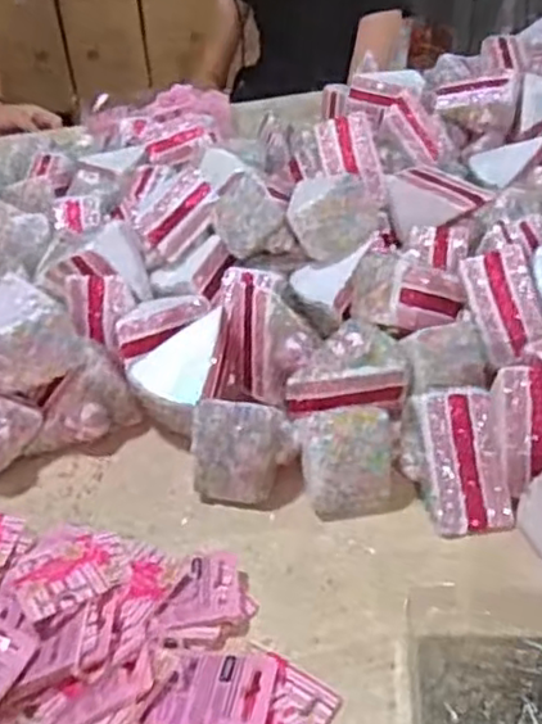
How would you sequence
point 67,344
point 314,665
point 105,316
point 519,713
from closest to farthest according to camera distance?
point 519,713 → point 314,665 → point 67,344 → point 105,316

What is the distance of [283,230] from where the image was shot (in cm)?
69.3

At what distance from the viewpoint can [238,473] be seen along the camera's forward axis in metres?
0.53

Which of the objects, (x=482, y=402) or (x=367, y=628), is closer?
(x=367, y=628)

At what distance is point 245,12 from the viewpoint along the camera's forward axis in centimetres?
163.4

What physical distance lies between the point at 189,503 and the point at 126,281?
0.21 metres

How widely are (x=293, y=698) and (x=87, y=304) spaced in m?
0.35

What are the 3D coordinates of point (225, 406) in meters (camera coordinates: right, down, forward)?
(-0.030, 0.029, 0.528)

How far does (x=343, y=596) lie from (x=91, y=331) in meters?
0.30

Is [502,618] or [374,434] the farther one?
[374,434]

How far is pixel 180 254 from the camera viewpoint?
707 millimetres

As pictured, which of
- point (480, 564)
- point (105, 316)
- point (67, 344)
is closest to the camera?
point (480, 564)

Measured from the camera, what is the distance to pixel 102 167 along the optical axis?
3.048 feet

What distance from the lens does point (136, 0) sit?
2.50m

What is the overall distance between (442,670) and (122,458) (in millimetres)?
276

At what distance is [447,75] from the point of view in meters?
1.04

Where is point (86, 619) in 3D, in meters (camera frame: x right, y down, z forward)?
(-0.100, 0.139, 0.440)

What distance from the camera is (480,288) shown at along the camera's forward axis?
618 mm

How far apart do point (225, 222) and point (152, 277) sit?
82 millimetres

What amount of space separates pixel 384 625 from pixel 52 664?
0.603 feet

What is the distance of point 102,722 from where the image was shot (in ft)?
1.34

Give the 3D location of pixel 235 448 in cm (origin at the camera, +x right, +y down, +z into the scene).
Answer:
(-2.3, 5.7, 52.6)

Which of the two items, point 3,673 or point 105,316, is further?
point 105,316
